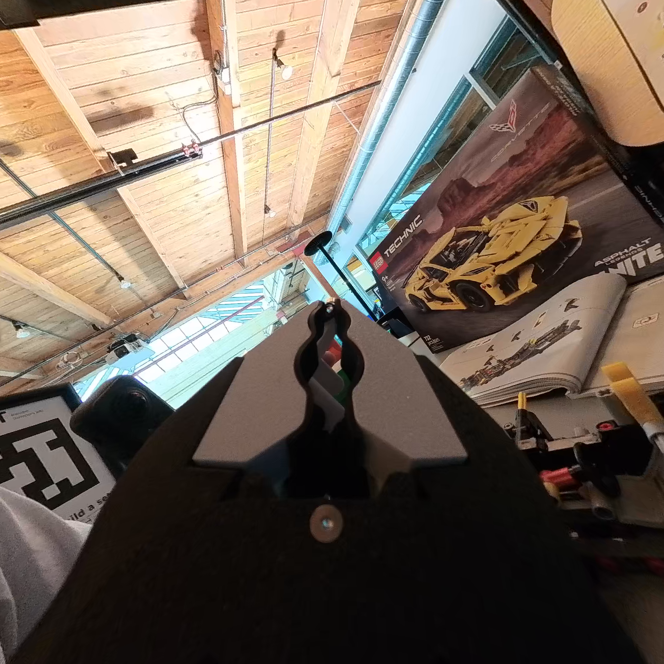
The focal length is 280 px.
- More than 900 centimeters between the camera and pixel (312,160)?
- Nope.
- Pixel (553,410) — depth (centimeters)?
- 23 centimeters.
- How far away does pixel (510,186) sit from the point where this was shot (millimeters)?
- About 360 millimeters from the camera.
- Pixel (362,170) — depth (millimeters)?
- Somewhere near 4098 millimeters.
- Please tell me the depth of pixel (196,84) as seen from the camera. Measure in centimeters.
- Estimated at 250 centimeters.
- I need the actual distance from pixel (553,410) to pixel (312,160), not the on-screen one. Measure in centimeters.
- Somewhere around 469 centimeters.
